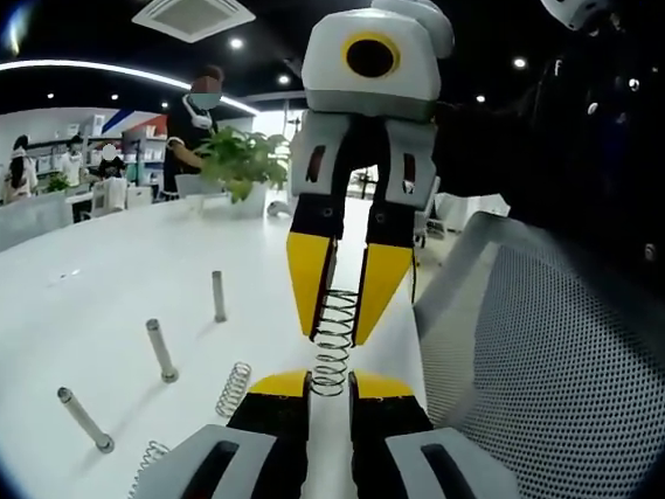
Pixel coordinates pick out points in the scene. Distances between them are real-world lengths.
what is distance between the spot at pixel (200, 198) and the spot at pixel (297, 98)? 4894 mm
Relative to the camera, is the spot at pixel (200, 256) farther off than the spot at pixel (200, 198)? no
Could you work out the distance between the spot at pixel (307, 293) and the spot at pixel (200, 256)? 407 mm
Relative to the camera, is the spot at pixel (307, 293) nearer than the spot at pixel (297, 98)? yes
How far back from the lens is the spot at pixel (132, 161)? 3060 mm
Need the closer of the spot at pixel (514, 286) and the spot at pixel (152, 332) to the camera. the spot at pixel (152, 332)
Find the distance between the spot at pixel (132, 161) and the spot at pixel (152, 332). 4722 mm
